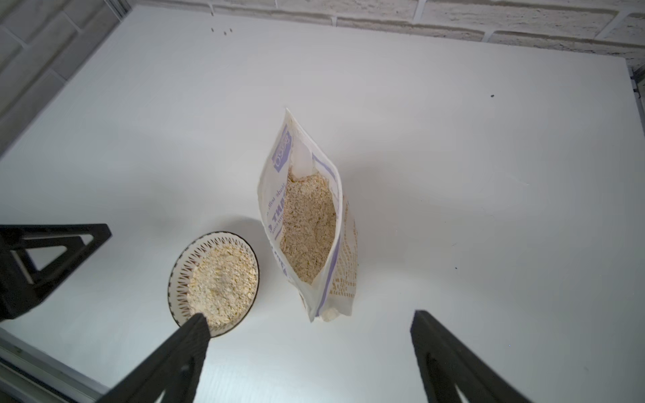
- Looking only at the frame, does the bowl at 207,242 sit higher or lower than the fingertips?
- higher
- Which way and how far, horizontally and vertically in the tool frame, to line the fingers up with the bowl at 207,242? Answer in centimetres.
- 14.7 cm to the left; 9.9 cm down
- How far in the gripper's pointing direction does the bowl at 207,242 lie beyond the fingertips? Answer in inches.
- 7.3 in
